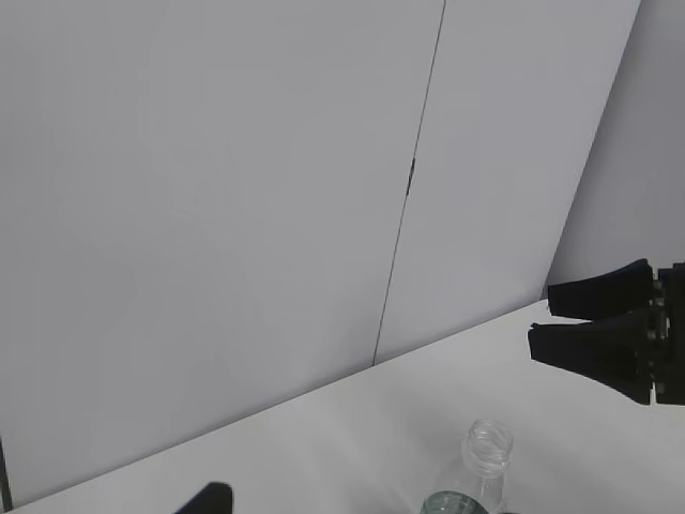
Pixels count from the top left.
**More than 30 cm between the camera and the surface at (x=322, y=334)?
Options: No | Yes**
Yes

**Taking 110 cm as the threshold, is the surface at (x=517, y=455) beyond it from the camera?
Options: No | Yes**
No

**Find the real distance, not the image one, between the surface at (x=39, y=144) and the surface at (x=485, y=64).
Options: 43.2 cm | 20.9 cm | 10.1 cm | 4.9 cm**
43.2 cm

